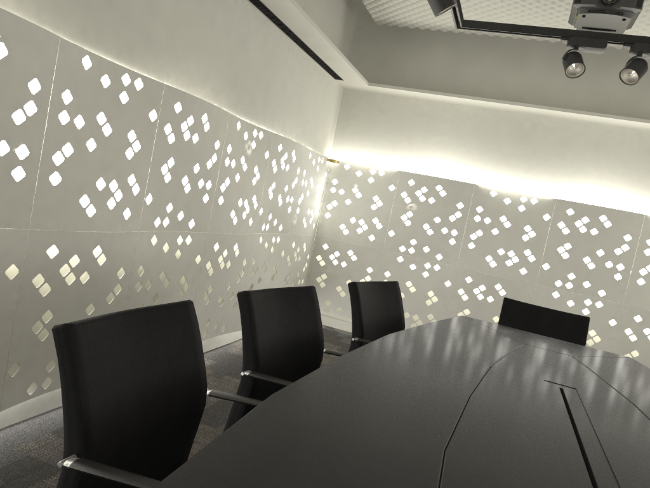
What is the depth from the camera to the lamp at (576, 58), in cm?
272.3
